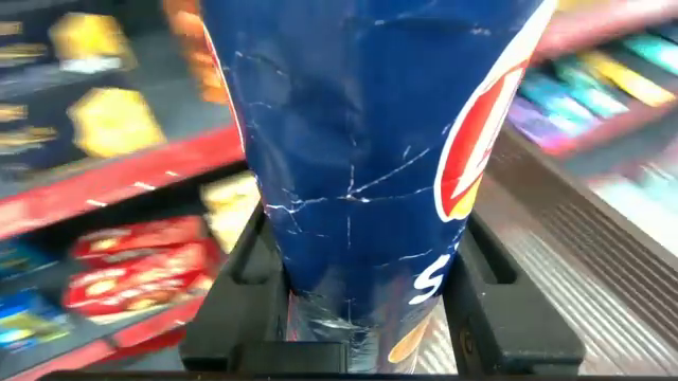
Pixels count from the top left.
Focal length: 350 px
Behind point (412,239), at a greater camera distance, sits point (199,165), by thirty-eight centimetres.
